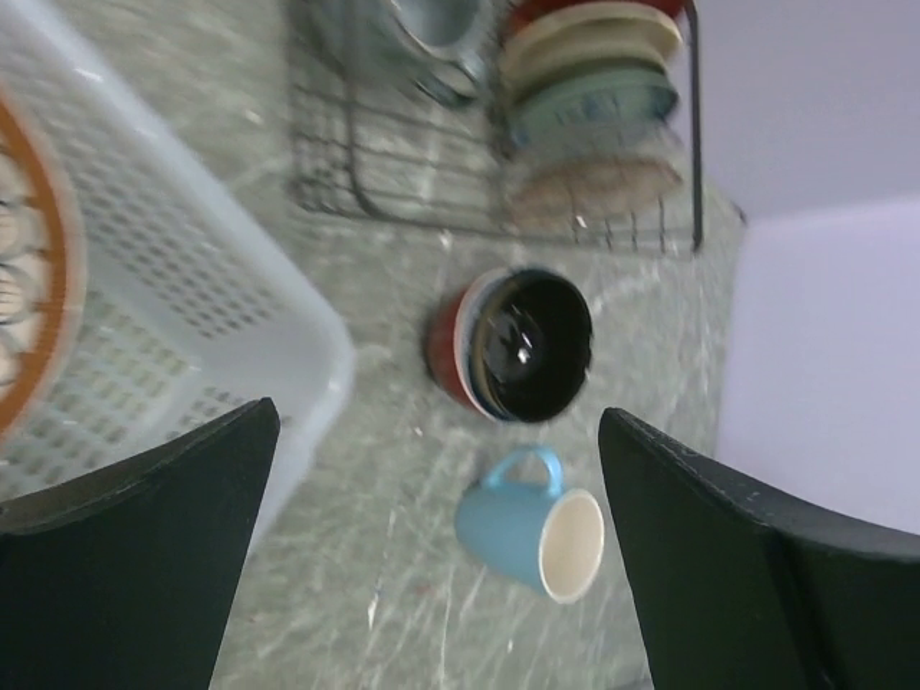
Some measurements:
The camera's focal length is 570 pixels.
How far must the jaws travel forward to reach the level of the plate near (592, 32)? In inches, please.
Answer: 14.6 inches
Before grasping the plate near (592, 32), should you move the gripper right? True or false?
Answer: True
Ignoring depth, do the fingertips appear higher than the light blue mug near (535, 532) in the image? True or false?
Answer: True
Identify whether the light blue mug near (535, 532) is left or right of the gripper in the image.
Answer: Right
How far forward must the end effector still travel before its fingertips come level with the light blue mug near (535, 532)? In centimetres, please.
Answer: 7.6 centimetres
